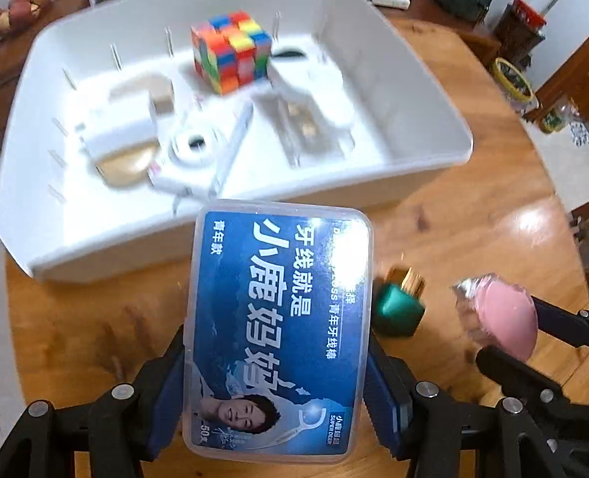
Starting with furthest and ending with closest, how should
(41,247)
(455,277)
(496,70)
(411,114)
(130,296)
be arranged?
(496,70), (455,277), (411,114), (130,296), (41,247)

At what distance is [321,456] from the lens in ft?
0.255

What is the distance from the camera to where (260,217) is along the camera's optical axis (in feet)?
0.299

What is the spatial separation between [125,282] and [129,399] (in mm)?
163

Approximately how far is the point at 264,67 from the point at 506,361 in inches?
11.42

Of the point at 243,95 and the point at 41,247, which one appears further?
the point at 243,95

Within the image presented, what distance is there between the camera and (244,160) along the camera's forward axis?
0.242 meters

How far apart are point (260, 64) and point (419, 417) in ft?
0.917

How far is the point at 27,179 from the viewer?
15.1 cm

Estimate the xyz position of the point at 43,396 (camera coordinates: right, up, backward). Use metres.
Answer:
(-0.197, -0.124, -0.158)

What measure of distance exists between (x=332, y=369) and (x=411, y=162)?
0.432ft

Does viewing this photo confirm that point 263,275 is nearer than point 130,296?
Yes

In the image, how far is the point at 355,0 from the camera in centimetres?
22.5

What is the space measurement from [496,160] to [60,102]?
1.573 feet

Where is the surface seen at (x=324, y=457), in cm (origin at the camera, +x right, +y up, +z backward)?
(1.1, -6.8, -7.8)

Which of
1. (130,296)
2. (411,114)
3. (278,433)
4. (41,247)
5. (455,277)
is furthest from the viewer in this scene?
(455,277)

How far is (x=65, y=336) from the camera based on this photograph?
178 millimetres

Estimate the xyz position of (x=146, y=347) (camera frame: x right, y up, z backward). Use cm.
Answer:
(-10.4, -7.7, -18.9)

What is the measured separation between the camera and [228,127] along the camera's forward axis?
0.227 meters

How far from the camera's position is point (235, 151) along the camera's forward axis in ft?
0.778

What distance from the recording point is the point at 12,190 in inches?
5.19

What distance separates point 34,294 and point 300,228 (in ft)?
0.771

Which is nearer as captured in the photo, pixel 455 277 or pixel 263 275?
pixel 263 275
